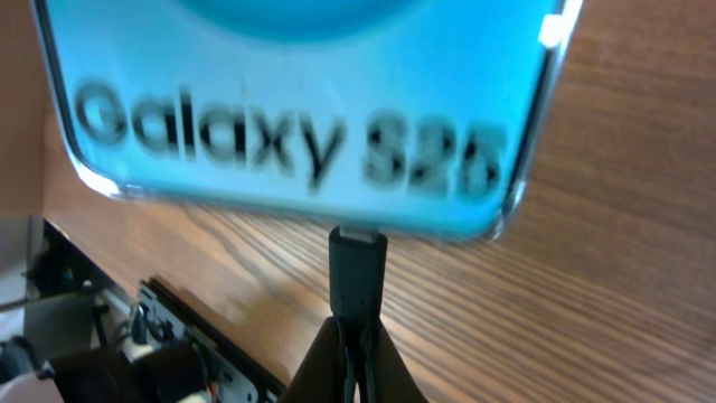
(1) What is the true 3D distance from pixel <636, 346> to pixel <338, 326>? Use m. Round it.
Solution: Estimated: 0.22 m.
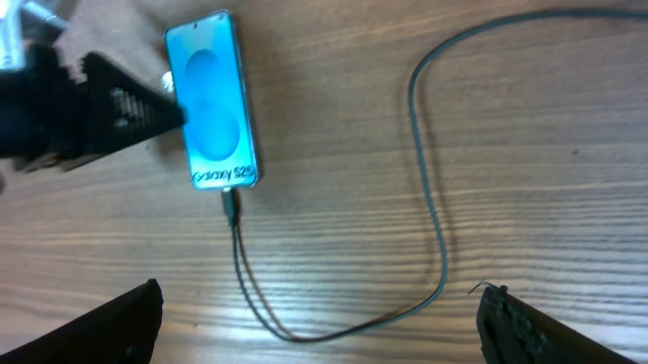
(2) What is the true 3D distance from pixel <511, 44> to pixel <369, 245>? Use m. Round it.
Solution: Estimated: 0.18 m.
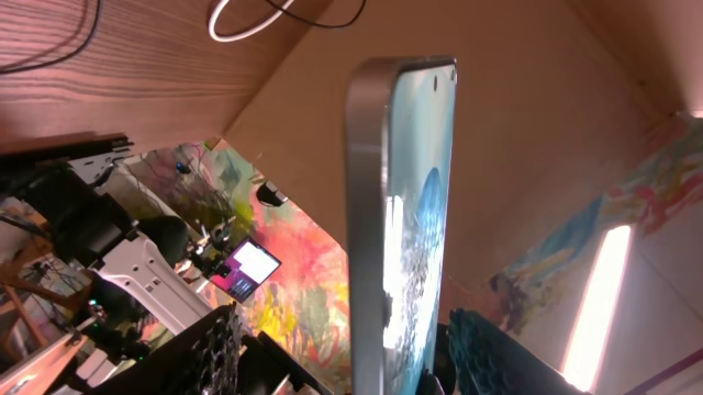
(3) What is the true 3D distance from pixel <310, 330> to pixel <234, 192>? Use m. Round it.
Solution: Estimated: 1.20 m.
